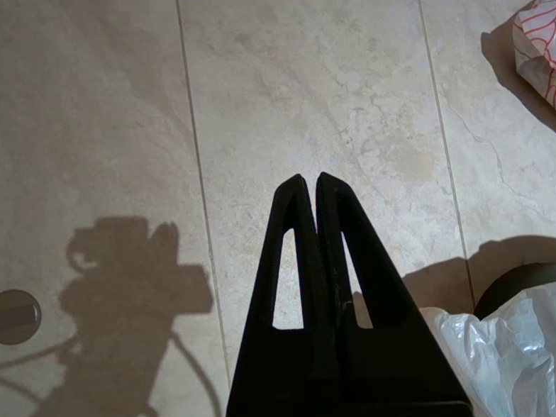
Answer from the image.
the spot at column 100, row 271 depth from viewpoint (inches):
20
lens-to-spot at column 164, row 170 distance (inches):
21
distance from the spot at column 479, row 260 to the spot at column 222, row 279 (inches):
12
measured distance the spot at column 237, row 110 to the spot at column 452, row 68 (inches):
11
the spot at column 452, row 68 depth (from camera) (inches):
23
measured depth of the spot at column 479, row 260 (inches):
22
